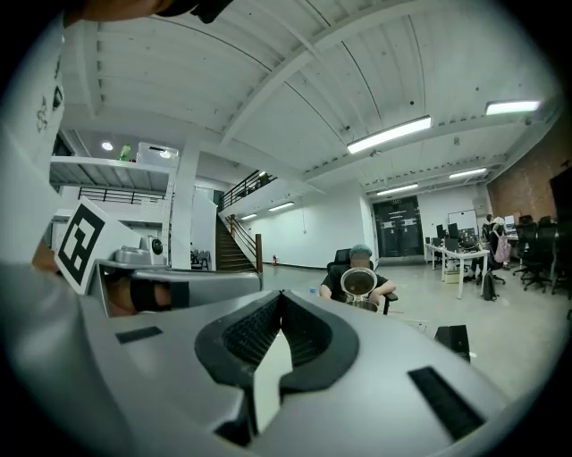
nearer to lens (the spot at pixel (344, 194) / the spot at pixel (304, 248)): The spot at pixel (344, 194).
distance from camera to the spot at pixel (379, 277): 1.10 meters.
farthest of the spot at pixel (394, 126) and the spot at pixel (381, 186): The spot at pixel (381, 186).
